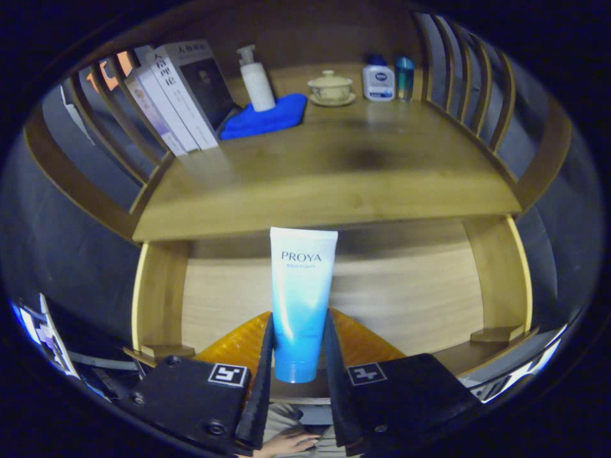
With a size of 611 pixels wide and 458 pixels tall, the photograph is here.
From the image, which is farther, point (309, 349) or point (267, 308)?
point (267, 308)

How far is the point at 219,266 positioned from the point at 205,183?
15.2cm

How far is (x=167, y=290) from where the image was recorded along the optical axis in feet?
0.812

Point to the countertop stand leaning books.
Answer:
(175, 96)

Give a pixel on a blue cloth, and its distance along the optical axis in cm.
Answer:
(265, 118), 28.5 cm

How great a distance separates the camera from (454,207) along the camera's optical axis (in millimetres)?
167

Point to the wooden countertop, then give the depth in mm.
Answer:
[329,184], 206 mm

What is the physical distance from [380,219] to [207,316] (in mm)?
288

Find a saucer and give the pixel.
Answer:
(332, 103)

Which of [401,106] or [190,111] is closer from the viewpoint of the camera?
[190,111]

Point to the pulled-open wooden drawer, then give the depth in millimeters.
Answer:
(410, 299), 244 millimeters

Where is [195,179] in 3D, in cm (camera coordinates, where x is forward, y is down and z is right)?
(25.6, -8.3, -15.7)

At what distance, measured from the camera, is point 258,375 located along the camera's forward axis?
0.060m

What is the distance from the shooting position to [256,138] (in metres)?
0.285

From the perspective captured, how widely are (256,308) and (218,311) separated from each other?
0.064 m

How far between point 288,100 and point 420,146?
0.273 metres

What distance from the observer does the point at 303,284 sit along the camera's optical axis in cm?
12.4

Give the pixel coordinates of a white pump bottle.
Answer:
[256, 79]

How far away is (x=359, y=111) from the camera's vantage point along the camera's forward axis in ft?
0.980

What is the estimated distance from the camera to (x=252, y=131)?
0.938ft

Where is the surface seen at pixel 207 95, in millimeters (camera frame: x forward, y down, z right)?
(242, -261, -164)

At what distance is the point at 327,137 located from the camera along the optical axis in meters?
0.257

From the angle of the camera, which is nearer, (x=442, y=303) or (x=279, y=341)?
(x=279, y=341)
